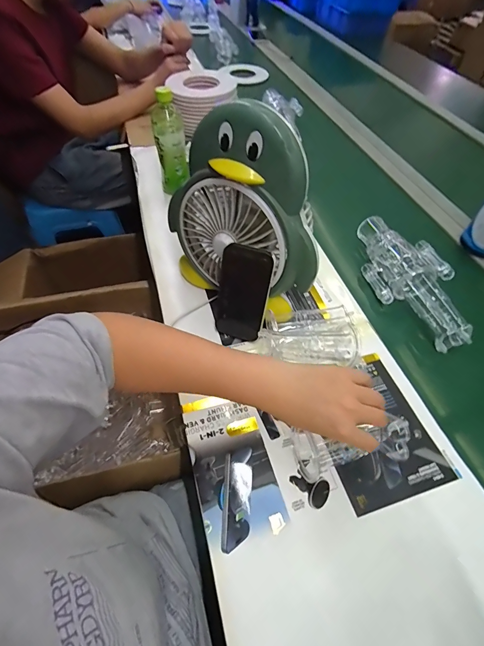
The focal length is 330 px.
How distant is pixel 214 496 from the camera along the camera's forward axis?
40.3cm

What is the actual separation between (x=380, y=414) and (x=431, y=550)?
0.177m

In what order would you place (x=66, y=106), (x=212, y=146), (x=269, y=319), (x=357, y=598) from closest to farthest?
(x=357, y=598), (x=212, y=146), (x=269, y=319), (x=66, y=106)

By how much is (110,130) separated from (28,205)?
1.375 feet

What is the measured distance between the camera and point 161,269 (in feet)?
2.060

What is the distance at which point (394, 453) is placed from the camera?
412 millimetres

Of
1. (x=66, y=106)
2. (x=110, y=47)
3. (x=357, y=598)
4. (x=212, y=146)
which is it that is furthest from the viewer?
(x=110, y=47)

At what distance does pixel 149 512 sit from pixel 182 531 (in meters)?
0.059

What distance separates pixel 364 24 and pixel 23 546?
2.305 meters

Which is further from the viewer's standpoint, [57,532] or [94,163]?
[94,163]

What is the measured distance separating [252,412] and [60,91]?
1.030m

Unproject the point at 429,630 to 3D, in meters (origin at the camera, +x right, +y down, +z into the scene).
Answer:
(0.190, 0.311, 0.335)

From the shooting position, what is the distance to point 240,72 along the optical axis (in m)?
1.285

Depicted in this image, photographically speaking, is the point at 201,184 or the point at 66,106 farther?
the point at 66,106

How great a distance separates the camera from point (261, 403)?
348mm

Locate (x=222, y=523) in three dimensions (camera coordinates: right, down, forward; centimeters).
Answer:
(-2.3, 23.3, 38.6)

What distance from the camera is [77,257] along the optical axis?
127.5 cm

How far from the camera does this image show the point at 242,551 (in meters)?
0.370

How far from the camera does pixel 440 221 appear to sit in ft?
2.514

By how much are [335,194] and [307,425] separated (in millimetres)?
743

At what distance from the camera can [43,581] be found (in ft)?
0.711

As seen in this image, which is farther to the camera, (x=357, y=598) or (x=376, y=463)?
(x=376, y=463)

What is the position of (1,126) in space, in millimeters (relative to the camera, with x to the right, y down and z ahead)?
(-729, -594, 1001)
